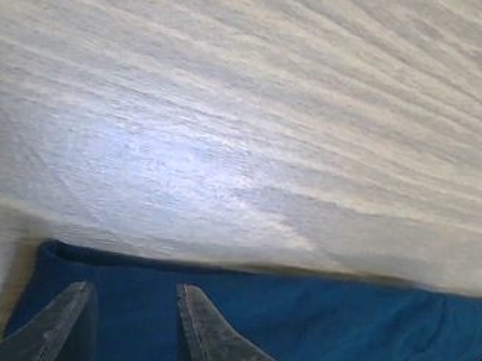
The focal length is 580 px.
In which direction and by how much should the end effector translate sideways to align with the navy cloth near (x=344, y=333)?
9.3 cm to the right.

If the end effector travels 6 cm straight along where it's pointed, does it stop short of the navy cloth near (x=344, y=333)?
Nope.

